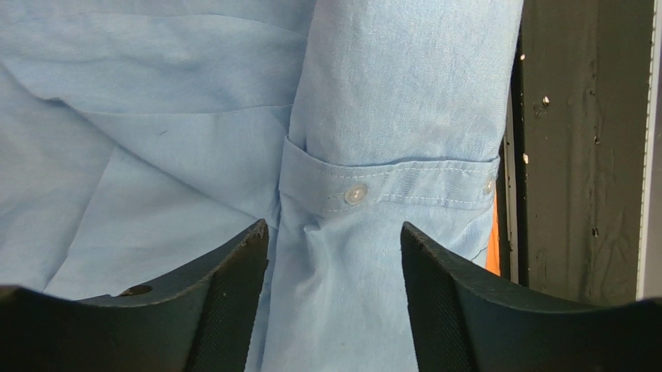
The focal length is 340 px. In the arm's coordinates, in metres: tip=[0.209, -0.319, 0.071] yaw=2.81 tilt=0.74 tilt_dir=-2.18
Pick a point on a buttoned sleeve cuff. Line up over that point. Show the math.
Buttoned sleeve cuff: pixel (389, 182)
Going straight down, the gripper lands at: (324, 219)
Offset right in the image: about 0.030 m
Offset up in the image: about 0.019 m
Image right, in the arm's axes = (cos(yaw), sin(yaw)) = (cos(2.81), sin(2.81)) = (-0.946, 0.326)
Image up, in the arm's axes = (-sin(yaw), cos(yaw)) = (-0.326, -0.946)
Move = offset right * image right + offset up * image up = 0.030 * (-0.946, 0.326) + 0.019 * (-0.326, -0.946) = (-0.035, -0.008) m
Target = tip + move = (0.209, -0.319) + (-0.035, -0.008) = (0.174, -0.327) m
Length of the move = sqrt((-0.035)^2 + (-0.008)^2) = 0.036 m
Lined up before moving (within 0.02 m)? 0.036 >= 0.02, so no
